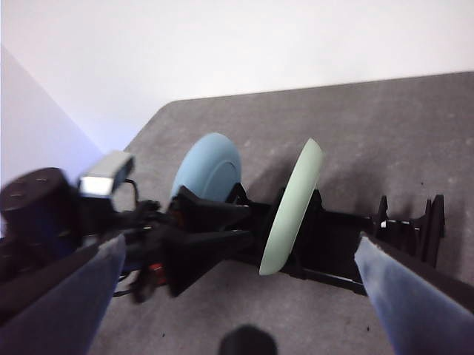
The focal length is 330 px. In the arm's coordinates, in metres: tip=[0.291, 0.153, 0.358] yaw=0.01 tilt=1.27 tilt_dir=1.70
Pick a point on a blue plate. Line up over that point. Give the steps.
Blue plate: at (209, 170)
Going straight down, the gripper lands: below the picture
Error right in the picture ~ -0.112 m
Error up in the picture ~ 0.288 m
Picture right, in the arm's axes = (cos(yaw), sin(yaw)) = (cos(0.01), sin(0.01)) = (1.000, 0.010)
Picture up, in the arm's axes = (-sin(yaw), cos(yaw)) = (-0.010, 1.000)
Move = error right * picture right + error up * picture up = -0.112 * (1.000, 0.010) + 0.288 * (-0.010, 1.000) = (-0.115, 0.287) m
New position = tip + move = (0.291, 0.153) + (-0.115, 0.287) = (0.176, 0.440) m
Distance to move = sqrt((-0.115)**2 + 0.287**2) = 0.309 m
Already lined up (within 0.02 m)? 0.309 >= 0.02, so no
